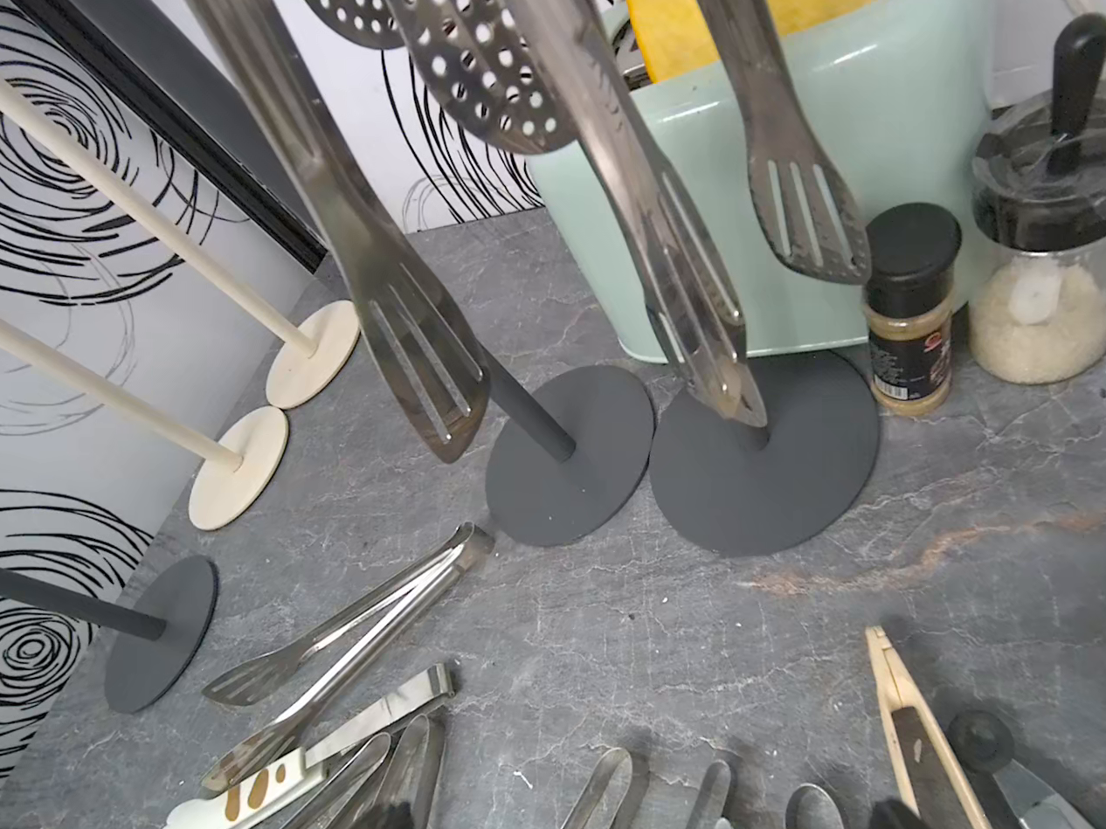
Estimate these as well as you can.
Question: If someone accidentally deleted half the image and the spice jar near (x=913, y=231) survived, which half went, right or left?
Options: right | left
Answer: left

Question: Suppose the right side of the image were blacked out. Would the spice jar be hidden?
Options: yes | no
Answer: yes

